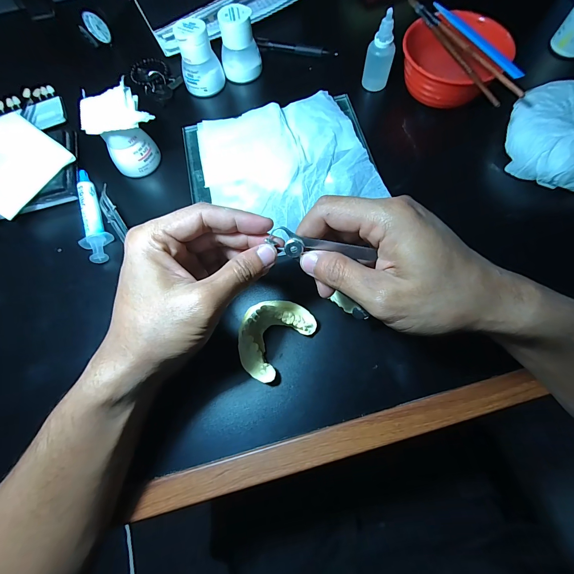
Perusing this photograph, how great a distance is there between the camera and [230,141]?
1.052 feet

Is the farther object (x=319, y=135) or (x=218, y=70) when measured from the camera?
(x=218, y=70)

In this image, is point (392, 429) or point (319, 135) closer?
point (392, 429)

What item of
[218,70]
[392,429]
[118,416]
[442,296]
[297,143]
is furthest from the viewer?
[218,70]

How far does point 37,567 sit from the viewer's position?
172 millimetres

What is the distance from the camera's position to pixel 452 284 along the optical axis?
163mm

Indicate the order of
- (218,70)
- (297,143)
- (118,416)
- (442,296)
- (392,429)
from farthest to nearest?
(218,70) > (297,143) > (392,429) > (118,416) > (442,296)

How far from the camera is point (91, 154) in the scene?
1.139 feet

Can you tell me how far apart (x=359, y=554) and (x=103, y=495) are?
1.050 feet

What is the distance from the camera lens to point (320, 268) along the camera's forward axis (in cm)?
19.9

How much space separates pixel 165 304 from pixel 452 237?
0.564ft

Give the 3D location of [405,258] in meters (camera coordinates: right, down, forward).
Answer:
(0.067, -0.016, 0.166)

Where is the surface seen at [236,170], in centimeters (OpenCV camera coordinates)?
(-5.3, -12.1, 30.7)

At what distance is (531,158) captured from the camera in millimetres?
293

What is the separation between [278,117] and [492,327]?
0.955 ft

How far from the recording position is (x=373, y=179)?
0.303m

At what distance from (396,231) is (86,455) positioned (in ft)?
0.752

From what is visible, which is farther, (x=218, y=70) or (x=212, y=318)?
(x=218, y=70)

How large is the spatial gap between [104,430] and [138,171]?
10.42 inches

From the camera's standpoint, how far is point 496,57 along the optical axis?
0.976 feet

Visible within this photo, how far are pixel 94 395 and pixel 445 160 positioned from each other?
1.363 ft

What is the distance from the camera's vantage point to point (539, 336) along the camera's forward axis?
0.550ft

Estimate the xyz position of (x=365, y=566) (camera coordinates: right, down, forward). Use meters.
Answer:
(0.088, 0.316, 0.334)
